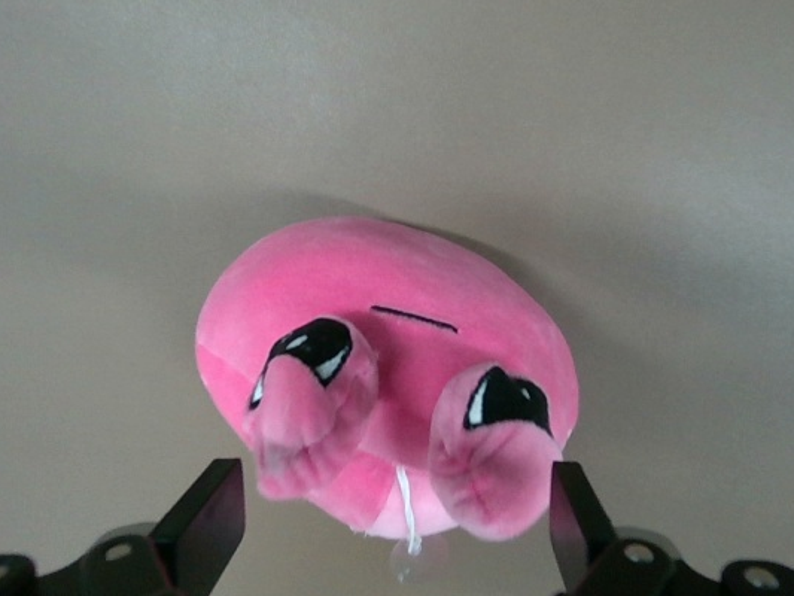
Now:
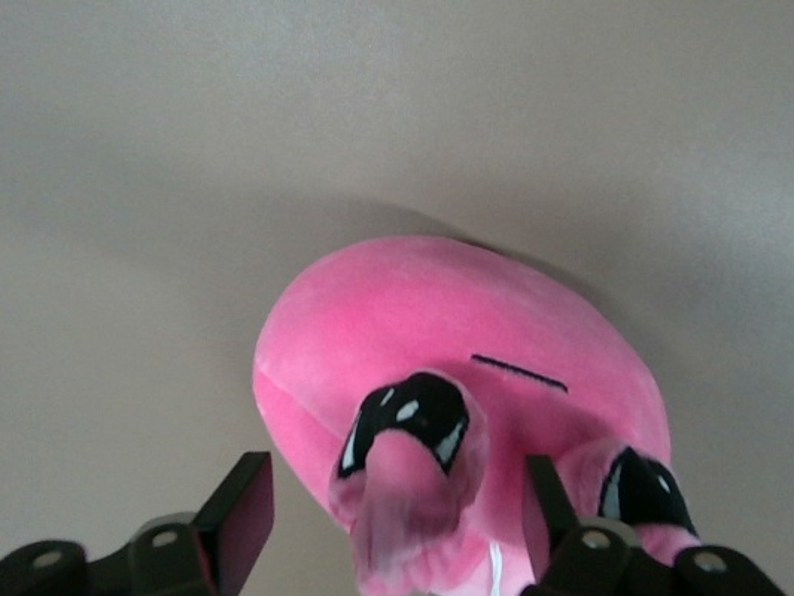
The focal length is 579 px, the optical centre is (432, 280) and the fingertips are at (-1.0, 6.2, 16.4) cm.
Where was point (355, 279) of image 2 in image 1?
[275, 253]
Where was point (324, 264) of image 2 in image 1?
[254, 247]
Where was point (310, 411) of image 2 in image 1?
[239, 370]
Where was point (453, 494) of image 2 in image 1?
[331, 404]
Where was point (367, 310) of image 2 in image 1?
[283, 277]
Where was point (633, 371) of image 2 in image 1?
[527, 317]
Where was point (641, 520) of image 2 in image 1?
[498, 419]
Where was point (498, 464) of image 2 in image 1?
[393, 395]
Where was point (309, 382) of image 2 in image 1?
[236, 344]
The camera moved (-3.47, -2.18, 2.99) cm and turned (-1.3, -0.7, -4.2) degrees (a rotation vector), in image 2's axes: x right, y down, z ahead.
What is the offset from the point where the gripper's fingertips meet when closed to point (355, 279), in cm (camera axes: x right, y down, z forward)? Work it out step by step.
In image 1: (275, 253)
Lens distortion: small
Corrected for the turn = (275, 253) rotated by (1.3, 0.7, 4.2) degrees = (285, 229)
Parallax in x = 285 − 355 = -70 px
Pixels from centre = 285 − 432 = -147 px
Depth = (focal length × move right − pixels from centre × move ahead) / parallax = (579 × (-3.47) − (-147) × 2.99) / (-70) = (-2009.13 − (-439.53)) / (-70) = -1569.6 / (-70) = 22.4 cm
Right of the camera = (x − centre x) × depth / focal length = (355 − 432) × 22.4 / 579 = -3.0 cm
Down from the camera = (y − centre y) × depth / focal length = (279 − 280) × 22.4 / 579 = 0.0 cm
From the fingertips = (right, down, depth) − fingertips = (-3.0, 0.0, 22.4) − (-1.0, 6.2, 16.4) = (-2.0, -6.2, 6.0) cm
Is that point where the fingertips would close? no
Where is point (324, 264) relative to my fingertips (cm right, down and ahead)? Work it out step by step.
In image 1: (254, 247)
Lens distortion: small
Corrected for the turn = (254, 247) rotated by (1.3, 0.7, 4.2) degrees = (265, 221)
Parallax in x = 265 − 324 = -59 px
Pixels from centre = 265 − 432 = -167 px
Depth = (focal length × move right − pixels from centre × move ahead) / parallax = (579 × (-3.47) − (-167) × 2.99) / (-59) = (-2009.13 − (-499.33)) / (-59) = -1509.8 / (-59) = 25.6 cm
Right of the camera = (x − centre x) × depth / focal length = (324 − 432) × 25.6 / 579 = -4.8 cm
Down from the camera = (y − centre y) × depth / focal length = (264 − 280) × 25.6 / 579 = -0.7 cm
From the fingertips = (right, down, depth) − fingertips = (-4.8, -0.7, 25.6) − (-1.0, 6.2, 16.4) = (-3.8, -6.9, 9.2) cm
Is that point where the fingertips would close? no
